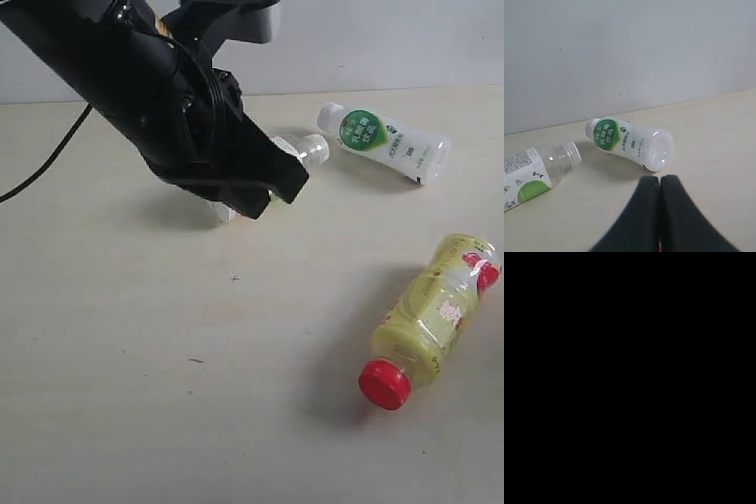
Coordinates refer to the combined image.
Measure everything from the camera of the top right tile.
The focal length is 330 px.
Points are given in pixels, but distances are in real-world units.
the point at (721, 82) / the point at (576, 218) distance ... 39.5 cm
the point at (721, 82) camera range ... 66.8 cm
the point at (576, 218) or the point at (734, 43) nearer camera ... the point at (576, 218)
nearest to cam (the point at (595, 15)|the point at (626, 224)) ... the point at (626, 224)
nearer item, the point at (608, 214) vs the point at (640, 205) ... the point at (640, 205)
